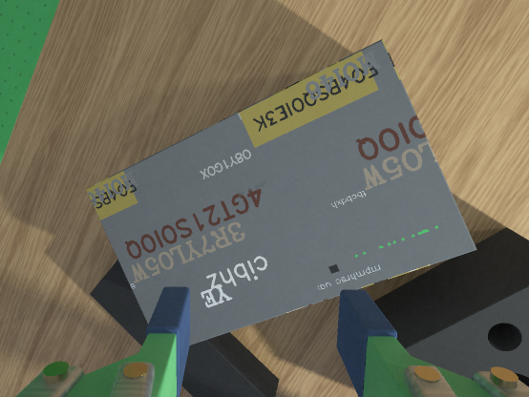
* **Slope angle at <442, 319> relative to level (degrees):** 90 deg
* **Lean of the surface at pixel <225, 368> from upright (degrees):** 89 deg
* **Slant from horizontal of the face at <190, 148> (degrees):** 0 deg
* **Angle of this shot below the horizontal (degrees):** 75 deg
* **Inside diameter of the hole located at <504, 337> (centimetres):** 1.6 cm
